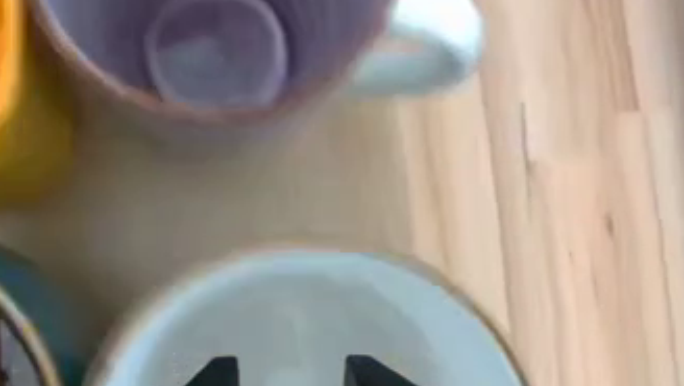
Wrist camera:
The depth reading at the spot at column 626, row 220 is 44.3 centimeters.
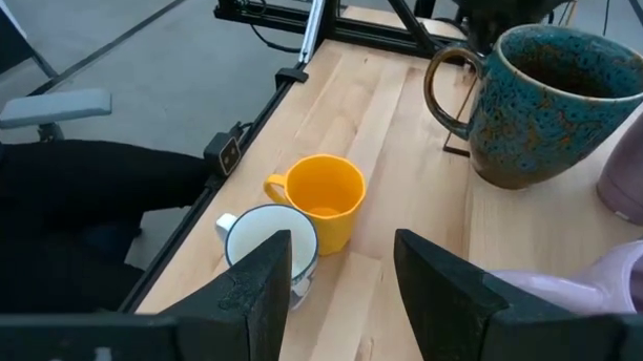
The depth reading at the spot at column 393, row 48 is 73.3 centimeters.
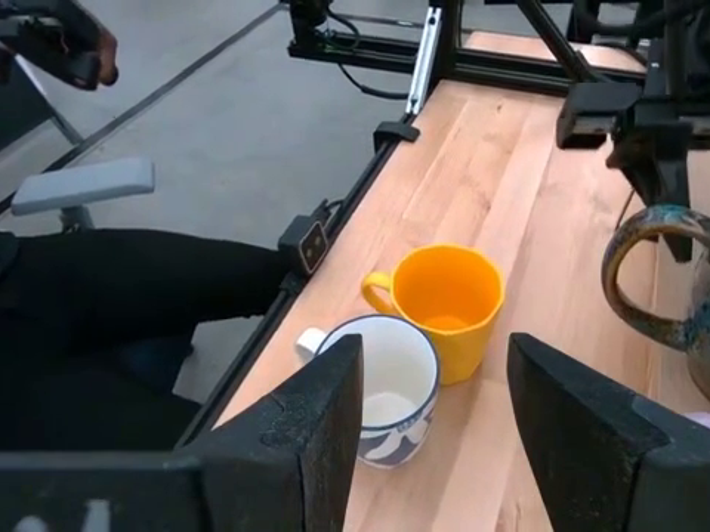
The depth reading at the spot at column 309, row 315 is 48.3 centimeters.
